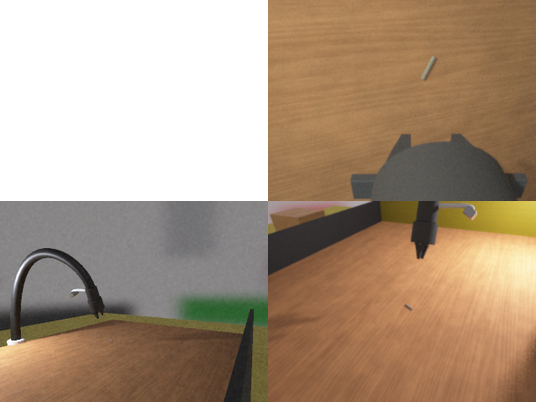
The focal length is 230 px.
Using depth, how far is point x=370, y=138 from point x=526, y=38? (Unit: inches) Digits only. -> 12.1
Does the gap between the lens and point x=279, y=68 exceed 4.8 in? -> Yes.
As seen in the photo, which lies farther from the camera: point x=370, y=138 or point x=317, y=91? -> point x=370, y=138
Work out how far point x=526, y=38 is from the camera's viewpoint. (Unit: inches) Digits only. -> 14.8
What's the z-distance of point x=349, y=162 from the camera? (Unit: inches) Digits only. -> 14.6
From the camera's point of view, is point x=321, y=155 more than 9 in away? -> Yes.
